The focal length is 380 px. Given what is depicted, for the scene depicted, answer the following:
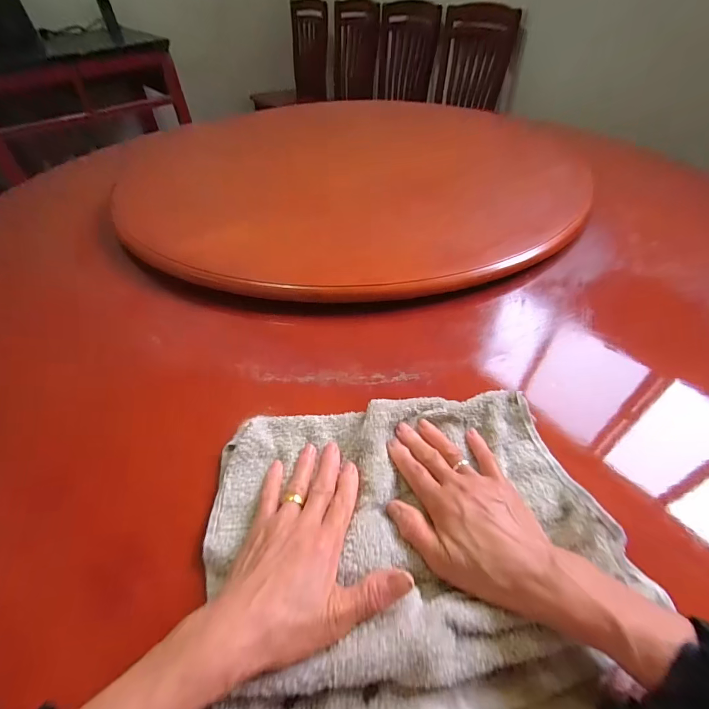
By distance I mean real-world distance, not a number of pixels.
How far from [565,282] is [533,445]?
1.000 feet

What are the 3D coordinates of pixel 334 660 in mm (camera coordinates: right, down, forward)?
(-13, 191, 240)

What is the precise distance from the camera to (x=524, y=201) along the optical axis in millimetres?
690

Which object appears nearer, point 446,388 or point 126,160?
point 446,388

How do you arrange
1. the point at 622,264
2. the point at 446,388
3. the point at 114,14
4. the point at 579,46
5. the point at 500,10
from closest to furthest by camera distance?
1. the point at 446,388
2. the point at 622,264
3. the point at 579,46
4. the point at 500,10
5. the point at 114,14

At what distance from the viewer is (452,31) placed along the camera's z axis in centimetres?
185.9

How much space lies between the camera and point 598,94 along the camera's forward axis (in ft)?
5.042

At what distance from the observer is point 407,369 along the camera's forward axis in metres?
0.453

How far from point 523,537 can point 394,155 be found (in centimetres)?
89.1

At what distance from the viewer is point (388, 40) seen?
212.2cm

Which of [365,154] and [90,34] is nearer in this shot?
[365,154]

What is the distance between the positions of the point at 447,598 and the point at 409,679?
0.176ft

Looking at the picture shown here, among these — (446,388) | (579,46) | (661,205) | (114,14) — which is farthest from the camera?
(114,14)

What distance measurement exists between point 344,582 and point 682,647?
7.75 inches

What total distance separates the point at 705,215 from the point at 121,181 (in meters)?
1.103

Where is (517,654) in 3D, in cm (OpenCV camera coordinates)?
(10.7, 19.6, 25.1)

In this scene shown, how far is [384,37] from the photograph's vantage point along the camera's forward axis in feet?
6.971

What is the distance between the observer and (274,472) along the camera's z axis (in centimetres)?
35.5

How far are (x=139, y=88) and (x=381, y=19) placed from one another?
1.423 m

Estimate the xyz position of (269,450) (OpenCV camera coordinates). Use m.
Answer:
(-0.082, 0.093, 0.370)

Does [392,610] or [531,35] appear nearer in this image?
[392,610]

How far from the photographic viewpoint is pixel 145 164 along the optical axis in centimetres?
87.9

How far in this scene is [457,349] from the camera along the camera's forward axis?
49.3 cm
